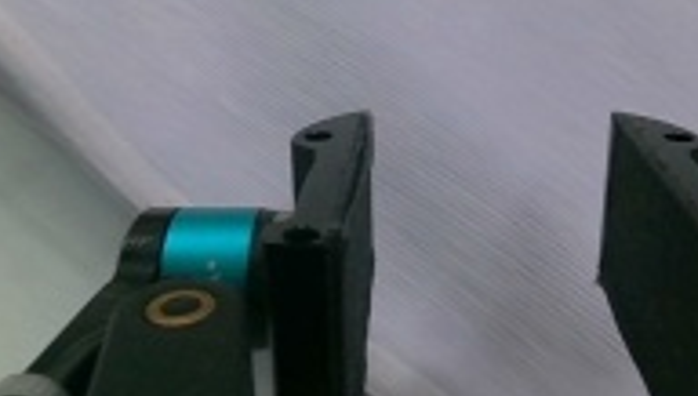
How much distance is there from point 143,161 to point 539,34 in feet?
0.299

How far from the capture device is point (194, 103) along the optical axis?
0.551ft

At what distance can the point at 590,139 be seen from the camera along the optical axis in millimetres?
163

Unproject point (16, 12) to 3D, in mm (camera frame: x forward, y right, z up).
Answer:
(180, -74, 42)

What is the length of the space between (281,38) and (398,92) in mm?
30

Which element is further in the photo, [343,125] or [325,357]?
[343,125]

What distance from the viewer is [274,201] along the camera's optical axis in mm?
157

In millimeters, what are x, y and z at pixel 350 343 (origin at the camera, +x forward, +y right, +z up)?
(81, 0, -15)

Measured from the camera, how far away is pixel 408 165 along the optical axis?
0.161m

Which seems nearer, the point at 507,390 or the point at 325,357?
the point at 325,357

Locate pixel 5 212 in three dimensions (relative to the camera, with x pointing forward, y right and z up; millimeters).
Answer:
(156, -65, -2)

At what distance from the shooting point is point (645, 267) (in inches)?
3.56

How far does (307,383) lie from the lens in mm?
79

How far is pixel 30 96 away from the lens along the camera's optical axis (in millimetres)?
169

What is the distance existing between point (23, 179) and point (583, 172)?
0.112 m

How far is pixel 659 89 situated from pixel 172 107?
0.106m

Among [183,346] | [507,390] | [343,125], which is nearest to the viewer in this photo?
[183,346]

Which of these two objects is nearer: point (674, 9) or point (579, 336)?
point (579, 336)

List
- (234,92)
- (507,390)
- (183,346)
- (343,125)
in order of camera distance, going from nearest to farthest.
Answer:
(183,346) → (343,125) → (507,390) → (234,92)

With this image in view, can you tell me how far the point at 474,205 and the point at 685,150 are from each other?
6.7 centimetres

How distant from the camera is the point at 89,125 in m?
0.166

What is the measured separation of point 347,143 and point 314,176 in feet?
0.033

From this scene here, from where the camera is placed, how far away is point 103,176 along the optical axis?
0.524 ft
